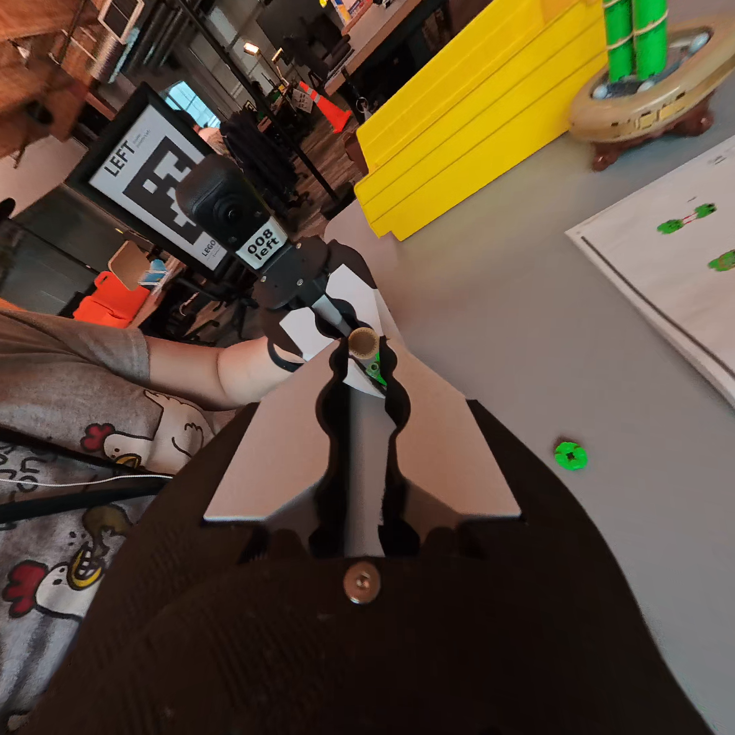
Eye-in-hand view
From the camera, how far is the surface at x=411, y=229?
42.1 cm.
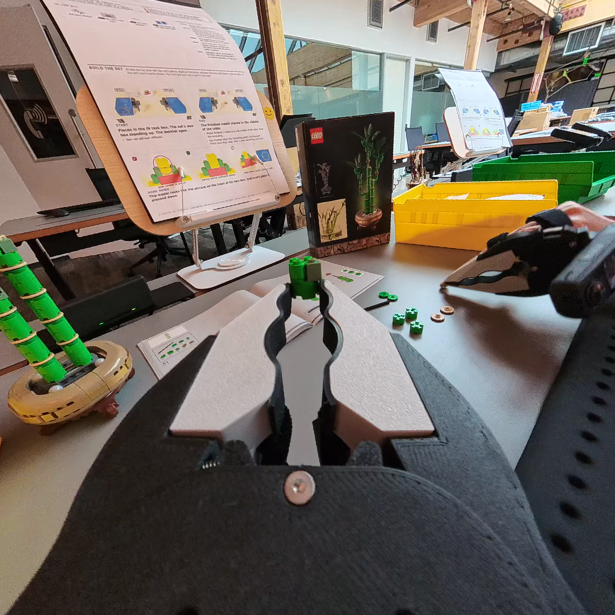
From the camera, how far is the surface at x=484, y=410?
23.5 cm.
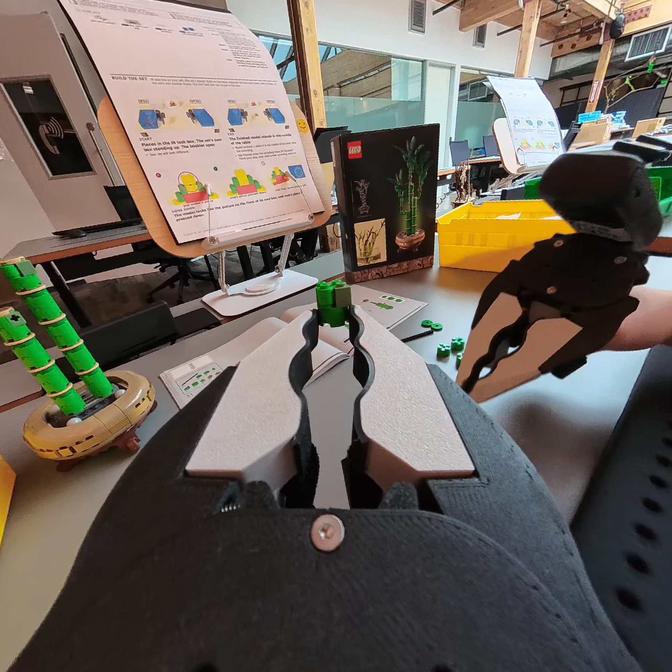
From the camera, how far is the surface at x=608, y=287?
19.5 cm.
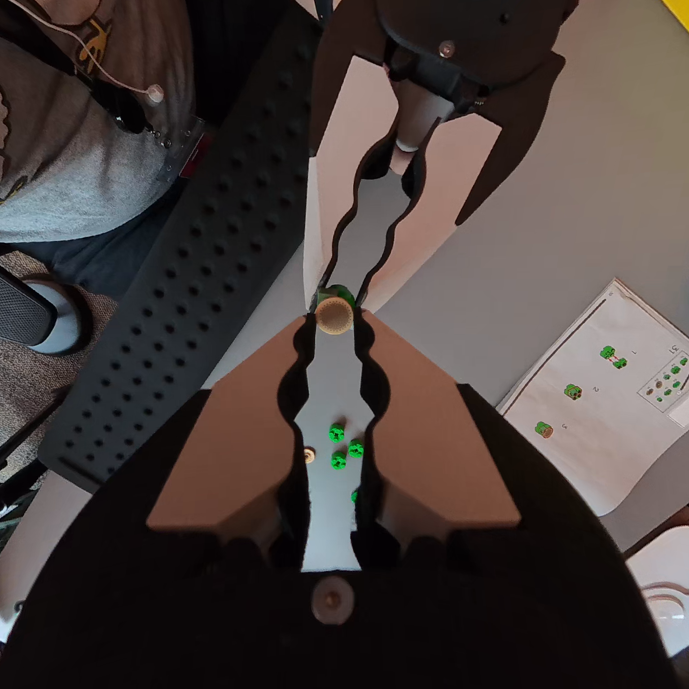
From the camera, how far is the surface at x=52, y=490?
40.1 cm.
